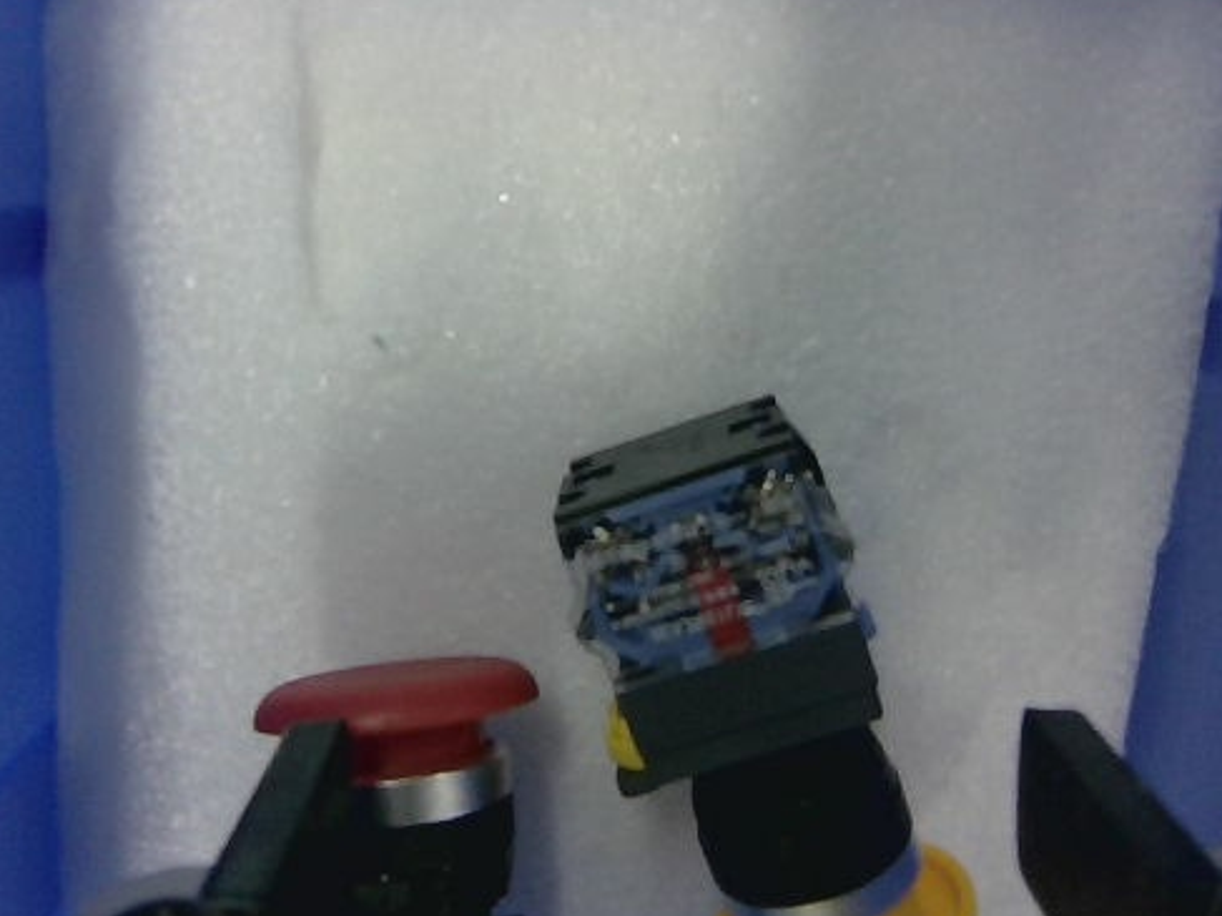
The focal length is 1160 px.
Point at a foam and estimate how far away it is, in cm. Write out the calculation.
Pixel: (465, 179)
Edge pixels: (60, 370), (1179, 442)
Apparent span = √((1179 - 60)² + (442 - 370)²) = 1121 px
Actual span ≈ 18.8 cm
Depth = focal length × actual span / apparent span = 1160 × 18.8 / 1121 = 19.5 cm
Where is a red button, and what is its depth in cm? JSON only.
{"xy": [415, 711], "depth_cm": 17.5}
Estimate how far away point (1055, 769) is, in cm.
13.5
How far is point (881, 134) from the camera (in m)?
0.188
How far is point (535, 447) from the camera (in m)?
0.196
